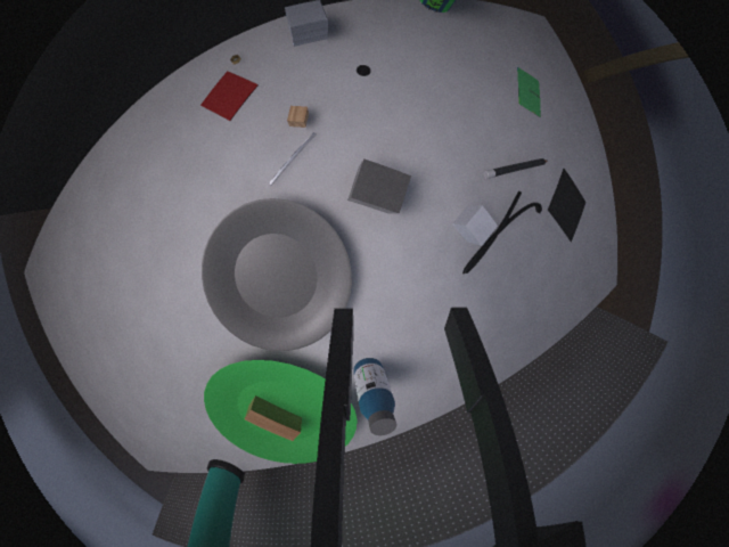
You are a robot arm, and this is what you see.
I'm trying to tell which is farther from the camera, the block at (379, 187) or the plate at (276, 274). the plate
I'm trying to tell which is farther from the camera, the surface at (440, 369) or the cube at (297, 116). the surface at (440, 369)
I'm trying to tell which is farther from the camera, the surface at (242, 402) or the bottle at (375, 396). the surface at (242, 402)
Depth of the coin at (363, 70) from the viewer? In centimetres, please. around 23.3 centimetres
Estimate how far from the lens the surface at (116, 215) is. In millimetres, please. around 224 millimetres
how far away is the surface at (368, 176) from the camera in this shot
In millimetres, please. around 227 millimetres
